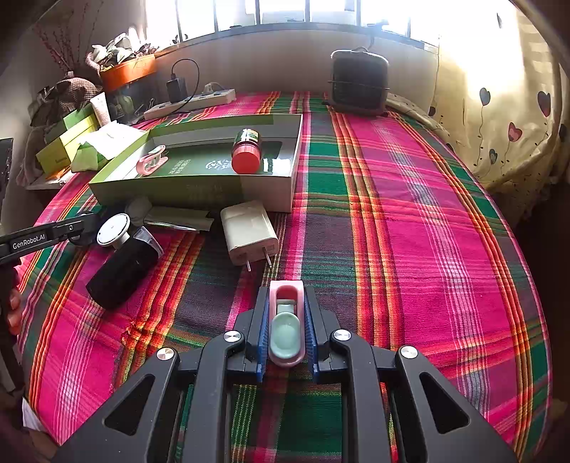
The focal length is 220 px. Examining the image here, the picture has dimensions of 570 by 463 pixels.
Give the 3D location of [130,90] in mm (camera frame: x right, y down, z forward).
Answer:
(-491, -475, 448)

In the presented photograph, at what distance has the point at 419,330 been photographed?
10.8cm

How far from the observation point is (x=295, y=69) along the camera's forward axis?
0.47 metres

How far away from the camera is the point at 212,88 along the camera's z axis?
0.46 metres

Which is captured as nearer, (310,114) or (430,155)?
(430,155)

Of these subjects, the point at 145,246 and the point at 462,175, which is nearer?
the point at 145,246

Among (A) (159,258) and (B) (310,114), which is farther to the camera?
(B) (310,114)

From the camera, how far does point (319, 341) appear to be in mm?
72

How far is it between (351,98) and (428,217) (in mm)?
299

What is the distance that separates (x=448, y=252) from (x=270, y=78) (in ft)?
2.04

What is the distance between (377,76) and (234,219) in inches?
14.84

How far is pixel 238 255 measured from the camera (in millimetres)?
137

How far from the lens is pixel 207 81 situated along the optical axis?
533 millimetres

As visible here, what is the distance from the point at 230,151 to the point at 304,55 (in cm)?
45.4

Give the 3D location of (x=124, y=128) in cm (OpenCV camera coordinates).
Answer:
(-33.5, -23.3, 32.7)

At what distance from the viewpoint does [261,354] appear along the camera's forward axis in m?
0.07

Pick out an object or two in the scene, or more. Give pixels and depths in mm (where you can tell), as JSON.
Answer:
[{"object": "black cylinder", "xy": [123, 272], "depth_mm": 121}, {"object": "pink clip", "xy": [286, 322], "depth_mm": 99}, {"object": "small dark heater", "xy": [358, 84], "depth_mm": 314}, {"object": "heart-patterned curtain", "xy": [499, 118]}, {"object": "white plug adapter", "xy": [248, 230], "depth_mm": 141}]

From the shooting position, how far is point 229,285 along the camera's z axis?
13.7 centimetres
